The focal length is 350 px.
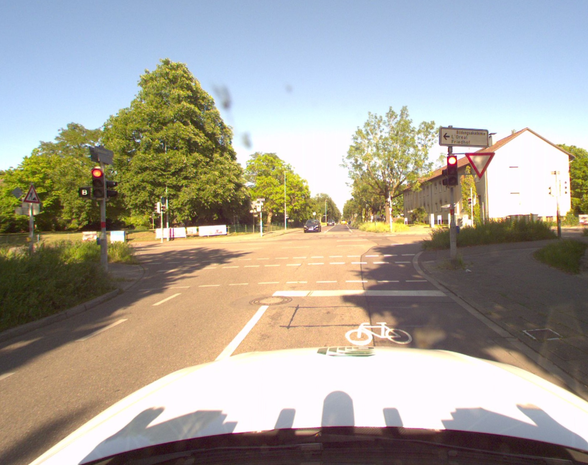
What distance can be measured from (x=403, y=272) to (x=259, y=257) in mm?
6768

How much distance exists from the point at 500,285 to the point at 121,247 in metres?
14.0

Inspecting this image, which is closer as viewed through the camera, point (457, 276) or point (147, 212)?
point (457, 276)

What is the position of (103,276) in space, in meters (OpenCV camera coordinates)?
(-4.26, 0.97, 8.68)

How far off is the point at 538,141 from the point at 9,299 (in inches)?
1655

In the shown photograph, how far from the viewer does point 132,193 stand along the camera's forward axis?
30.9 m

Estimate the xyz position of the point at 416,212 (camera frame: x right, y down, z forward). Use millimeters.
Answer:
(16404, -2605, 44402)

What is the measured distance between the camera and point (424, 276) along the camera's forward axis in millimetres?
8400

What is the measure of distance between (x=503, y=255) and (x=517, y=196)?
29969 mm

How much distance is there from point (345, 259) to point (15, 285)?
27.7 feet

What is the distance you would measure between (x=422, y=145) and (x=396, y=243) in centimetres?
2168

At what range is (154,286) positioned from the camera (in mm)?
9395

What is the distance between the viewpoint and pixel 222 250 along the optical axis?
19.3m

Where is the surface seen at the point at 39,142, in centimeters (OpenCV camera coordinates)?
(-3167, -1139, 4831)

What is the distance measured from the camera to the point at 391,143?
3183 centimetres

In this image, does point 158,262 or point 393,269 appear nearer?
point 393,269

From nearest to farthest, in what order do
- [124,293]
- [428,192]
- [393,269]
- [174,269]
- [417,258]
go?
[124,293]
[393,269]
[417,258]
[174,269]
[428,192]

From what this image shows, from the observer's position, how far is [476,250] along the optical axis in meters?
11.4

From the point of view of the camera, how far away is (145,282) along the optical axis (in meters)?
10.3

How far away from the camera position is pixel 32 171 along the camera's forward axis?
35847 mm

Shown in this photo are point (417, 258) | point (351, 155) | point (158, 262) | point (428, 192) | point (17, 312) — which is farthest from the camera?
point (428, 192)

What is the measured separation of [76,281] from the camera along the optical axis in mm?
7496

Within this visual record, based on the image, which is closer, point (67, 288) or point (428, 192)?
point (67, 288)
